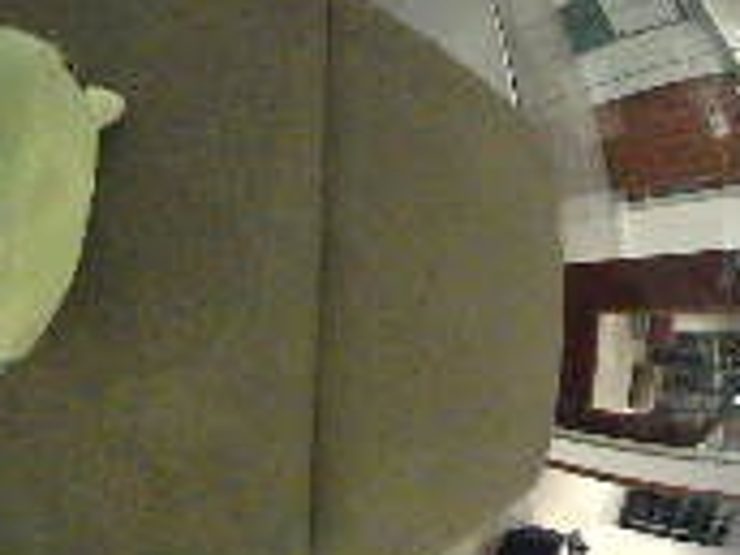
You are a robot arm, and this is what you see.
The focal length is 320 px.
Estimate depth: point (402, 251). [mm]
Approximately 324 mm
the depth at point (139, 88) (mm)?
Approximately 175 mm
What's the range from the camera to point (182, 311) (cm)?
Approximately 19 cm
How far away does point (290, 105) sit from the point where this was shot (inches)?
Approximately 10 in
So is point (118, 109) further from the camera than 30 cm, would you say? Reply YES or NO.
NO
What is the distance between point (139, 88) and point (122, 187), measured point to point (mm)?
Approximately 80 mm
